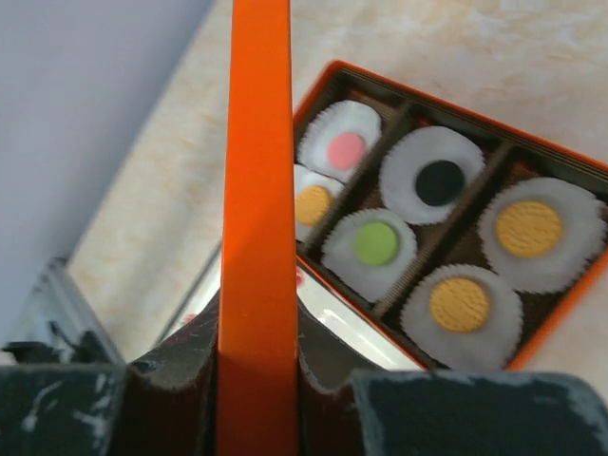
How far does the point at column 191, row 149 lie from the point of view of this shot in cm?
63.6
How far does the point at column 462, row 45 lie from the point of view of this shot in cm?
44.9
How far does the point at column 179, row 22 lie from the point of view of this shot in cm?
72.5
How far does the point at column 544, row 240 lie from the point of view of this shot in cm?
34.8
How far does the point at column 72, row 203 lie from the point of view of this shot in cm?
74.6
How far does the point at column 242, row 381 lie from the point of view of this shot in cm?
7.8
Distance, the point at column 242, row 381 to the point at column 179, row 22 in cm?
79.1
